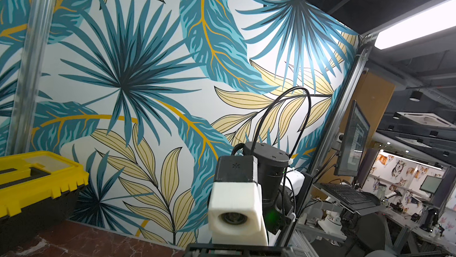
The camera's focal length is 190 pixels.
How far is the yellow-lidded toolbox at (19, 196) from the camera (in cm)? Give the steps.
Physical size ≈ 22.3 cm
Endpoints: (13, 155), (27, 240)
Size in pixels = √((27 − 13)² + (240 − 155)²) = 86 px
Distance = focal length × physical size / size in pixels = 190 × 22.3 / 86 = 49.3 cm
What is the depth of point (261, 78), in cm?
70.7
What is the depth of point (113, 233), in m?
0.69
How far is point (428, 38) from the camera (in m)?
0.51
